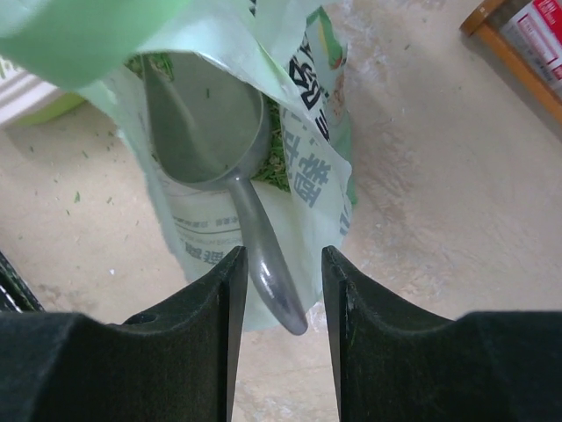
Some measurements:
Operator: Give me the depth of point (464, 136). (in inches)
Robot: around 12.3 in
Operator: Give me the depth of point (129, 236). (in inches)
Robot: around 14.5 in
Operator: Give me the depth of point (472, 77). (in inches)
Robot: around 12.1 in
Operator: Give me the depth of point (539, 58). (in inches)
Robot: around 10.9 in
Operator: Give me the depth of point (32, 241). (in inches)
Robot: around 15.3 in
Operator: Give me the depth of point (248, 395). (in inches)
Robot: around 14.0 in
